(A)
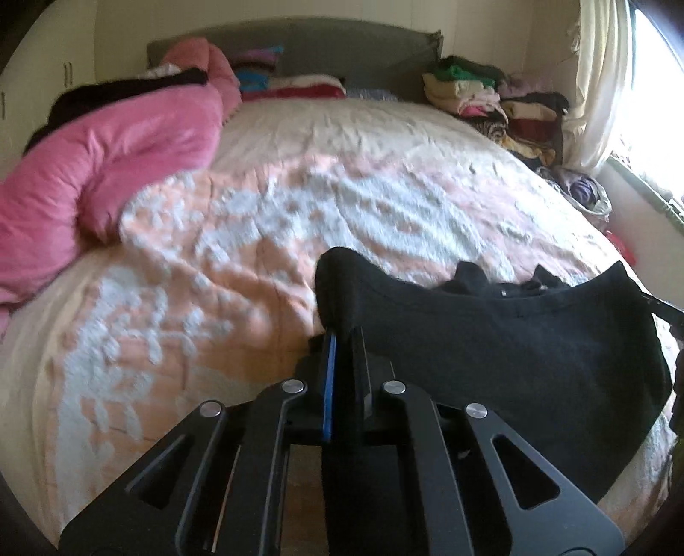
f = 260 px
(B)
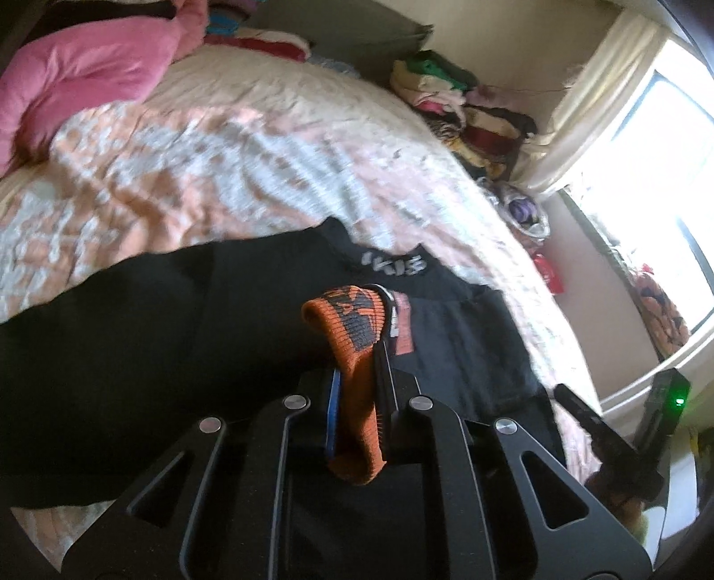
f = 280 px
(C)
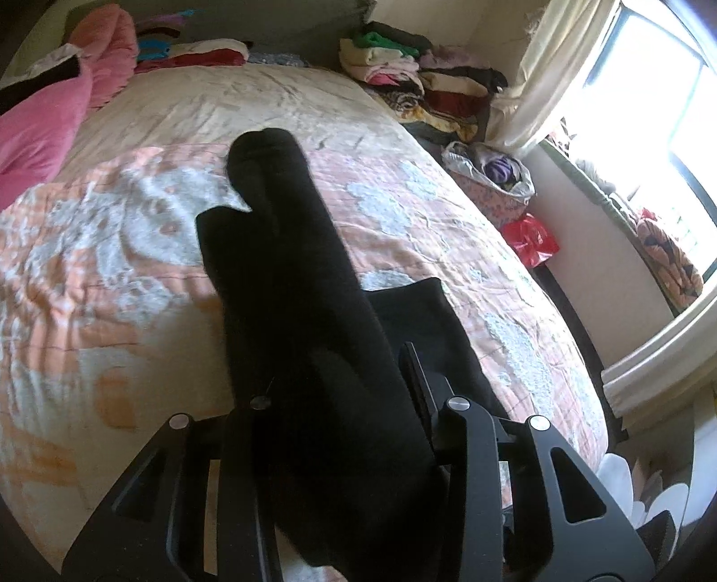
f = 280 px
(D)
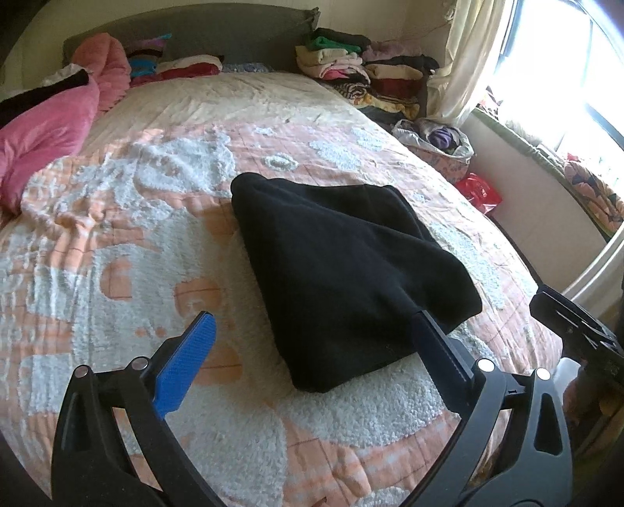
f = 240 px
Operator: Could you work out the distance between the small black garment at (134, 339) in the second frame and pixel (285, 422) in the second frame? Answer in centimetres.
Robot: Roughly 13.2 cm in a straight line.
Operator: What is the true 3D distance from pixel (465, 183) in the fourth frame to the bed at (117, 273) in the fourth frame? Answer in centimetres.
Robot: Best guess: 167.5 cm.
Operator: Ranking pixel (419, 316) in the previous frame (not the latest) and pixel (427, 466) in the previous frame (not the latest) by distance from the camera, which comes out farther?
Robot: Pixel (419, 316) in the previous frame (not the latest) is deeper.
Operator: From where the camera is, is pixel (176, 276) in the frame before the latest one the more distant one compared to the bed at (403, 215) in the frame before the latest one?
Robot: no
